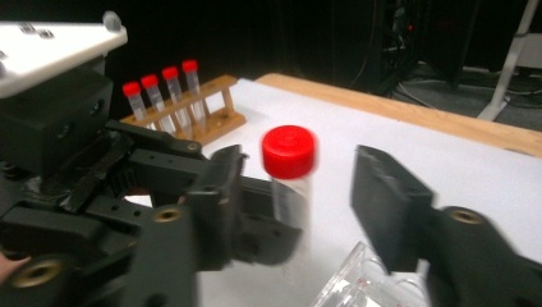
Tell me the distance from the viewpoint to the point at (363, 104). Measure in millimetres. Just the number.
536
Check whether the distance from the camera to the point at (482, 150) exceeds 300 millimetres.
Yes
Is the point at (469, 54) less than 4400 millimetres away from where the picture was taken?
Yes
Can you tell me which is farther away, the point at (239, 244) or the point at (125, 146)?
point at (125, 146)
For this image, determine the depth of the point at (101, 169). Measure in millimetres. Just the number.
131
